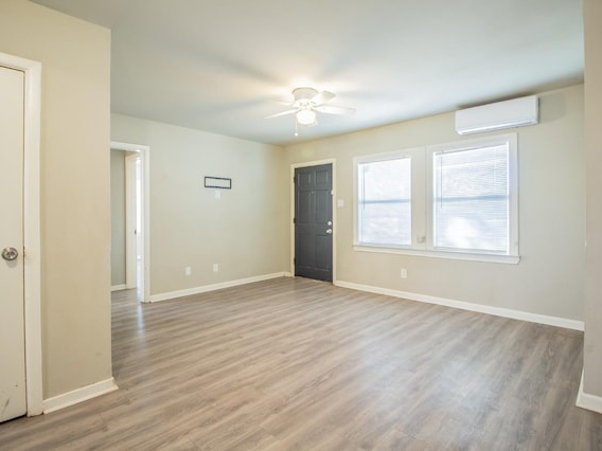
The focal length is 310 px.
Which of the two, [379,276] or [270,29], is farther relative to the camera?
[379,276]

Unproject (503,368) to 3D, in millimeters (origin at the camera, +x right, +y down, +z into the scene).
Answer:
(1600, 1130, 2388)

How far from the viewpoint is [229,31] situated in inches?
89.3

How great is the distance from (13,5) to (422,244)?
440cm

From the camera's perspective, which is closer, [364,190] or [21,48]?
[21,48]

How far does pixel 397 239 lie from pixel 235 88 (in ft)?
9.75

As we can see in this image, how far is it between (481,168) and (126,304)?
4958 millimetres

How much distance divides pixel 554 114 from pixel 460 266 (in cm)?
196

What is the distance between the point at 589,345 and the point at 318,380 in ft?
5.80

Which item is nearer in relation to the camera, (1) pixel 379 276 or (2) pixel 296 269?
(1) pixel 379 276

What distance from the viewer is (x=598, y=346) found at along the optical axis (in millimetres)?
1838

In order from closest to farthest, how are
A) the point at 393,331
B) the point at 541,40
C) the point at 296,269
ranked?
the point at 541,40 < the point at 393,331 < the point at 296,269

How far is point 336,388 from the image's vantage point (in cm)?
219

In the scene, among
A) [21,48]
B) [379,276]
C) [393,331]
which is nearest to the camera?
[21,48]

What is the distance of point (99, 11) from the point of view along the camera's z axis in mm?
2073

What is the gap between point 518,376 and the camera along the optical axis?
2273 mm

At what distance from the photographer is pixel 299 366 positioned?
8.24 ft

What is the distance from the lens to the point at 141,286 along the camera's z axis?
464cm

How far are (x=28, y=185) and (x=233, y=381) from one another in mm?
1834

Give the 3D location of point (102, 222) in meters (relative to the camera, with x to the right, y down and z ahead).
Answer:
(-1.38, -0.02, 2.24)

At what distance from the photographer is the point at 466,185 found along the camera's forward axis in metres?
3.86

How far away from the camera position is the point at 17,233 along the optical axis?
1943 mm

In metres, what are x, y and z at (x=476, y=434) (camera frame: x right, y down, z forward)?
(0.98, 1.16, 1.69)
